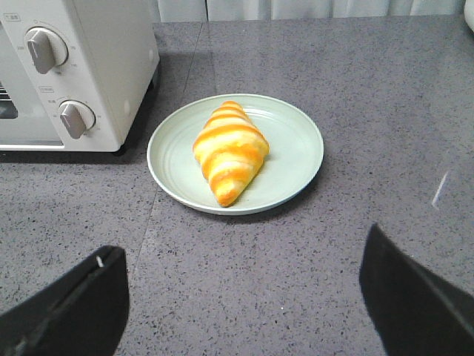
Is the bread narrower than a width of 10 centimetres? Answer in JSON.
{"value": true}

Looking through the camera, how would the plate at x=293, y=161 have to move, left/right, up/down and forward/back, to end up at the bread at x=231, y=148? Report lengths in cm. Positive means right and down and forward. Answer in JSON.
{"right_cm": -7.1, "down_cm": -1.2, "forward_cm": -3.7}

